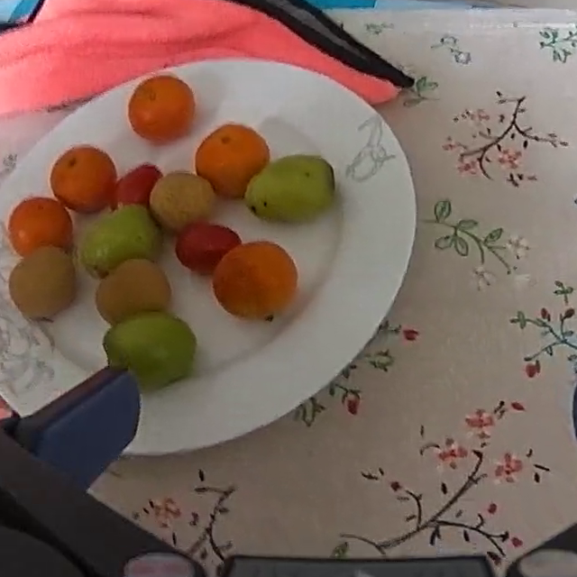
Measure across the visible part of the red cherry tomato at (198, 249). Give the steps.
Real span ~ 2.2 cm
Edge pixels: (184, 265), (221, 225)
Apparent span = sqrt((221 - 184)**2 + (265 - 225)**2) = 54 px
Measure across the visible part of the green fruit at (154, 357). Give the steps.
Real span ~ 2.8 cm
Edge pixels: (137, 314), (165, 385)
Apparent span = sqrt((165 - 137)**2 + (385 - 314)**2) = 76 px
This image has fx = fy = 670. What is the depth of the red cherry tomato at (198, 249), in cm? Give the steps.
Depth = focal length * real span / apparent span = 670 * 2.2 / 54 = 27.3 cm
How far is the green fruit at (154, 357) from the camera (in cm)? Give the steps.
Depth = focal length * real span / apparent span = 670 * 2.8 / 76 = 24.7 cm
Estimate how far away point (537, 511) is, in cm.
21.2
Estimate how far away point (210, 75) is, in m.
0.340
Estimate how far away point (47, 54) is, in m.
0.356
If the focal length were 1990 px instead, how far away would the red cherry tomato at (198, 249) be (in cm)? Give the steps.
Depth = focal length * real span / apparent span = 1990 * 2.2 / 54 = 81.1 cm
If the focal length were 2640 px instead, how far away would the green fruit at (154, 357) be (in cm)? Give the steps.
Depth = focal length * real span / apparent span = 2640 * 2.8 / 76 = 97.3 cm
